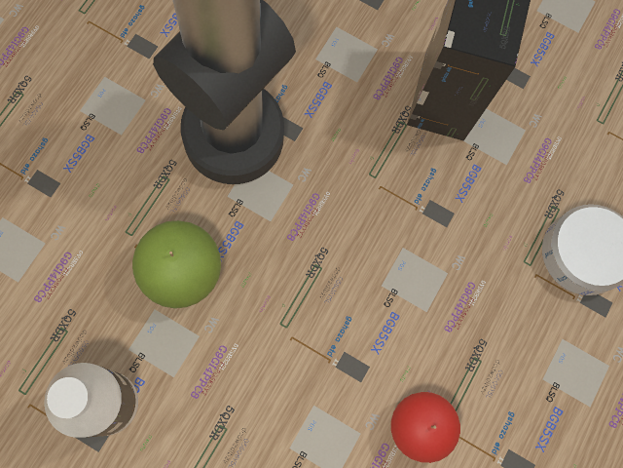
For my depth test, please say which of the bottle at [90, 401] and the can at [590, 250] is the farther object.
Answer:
can
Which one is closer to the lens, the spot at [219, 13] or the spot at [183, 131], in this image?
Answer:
spot at [219, 13]
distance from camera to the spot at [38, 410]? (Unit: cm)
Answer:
67.9
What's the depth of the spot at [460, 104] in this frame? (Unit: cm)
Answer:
69.8
